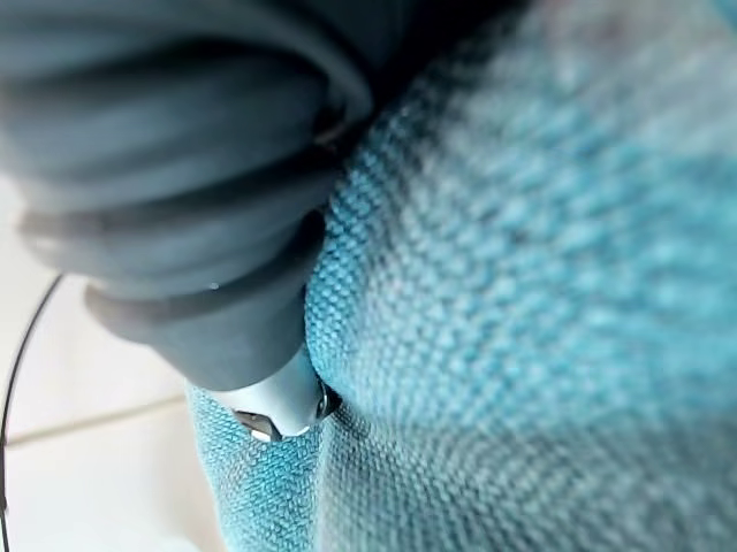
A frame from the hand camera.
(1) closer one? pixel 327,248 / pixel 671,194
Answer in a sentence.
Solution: When pixel 327,248 and pixel 671,194 are compared by distance to the camera, the closer is pixel 671,194.
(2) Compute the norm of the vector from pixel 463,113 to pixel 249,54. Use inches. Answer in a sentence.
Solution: In the real scene, pixel 463,113 and pixel 249,54 are separated by 1 inch, point to point.
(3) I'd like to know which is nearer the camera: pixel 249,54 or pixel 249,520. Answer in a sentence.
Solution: In this photo, of pixel 249,54 and pixel 249,520, the one closer to the camera is pixel 249,54.
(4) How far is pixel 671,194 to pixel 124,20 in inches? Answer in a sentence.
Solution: The direct distance between pixel 671,194 and pixel 124,20 works out to 2 inches.
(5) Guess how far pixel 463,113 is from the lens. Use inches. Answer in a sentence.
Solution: Pixel 463,113 lies at roughly 2 inches from the camera.
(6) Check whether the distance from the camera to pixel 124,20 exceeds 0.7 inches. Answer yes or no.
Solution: yes
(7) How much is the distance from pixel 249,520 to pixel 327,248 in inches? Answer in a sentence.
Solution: Between pixel 249,520 and pixel 327,248, the distance is 4 inches.
